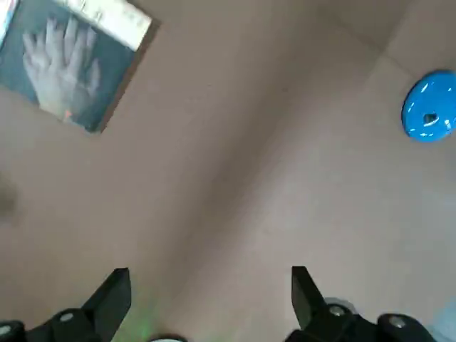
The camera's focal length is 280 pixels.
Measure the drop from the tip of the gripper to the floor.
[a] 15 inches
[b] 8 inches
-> [a] 15 inches
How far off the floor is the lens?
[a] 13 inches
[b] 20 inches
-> [b] 20 inches
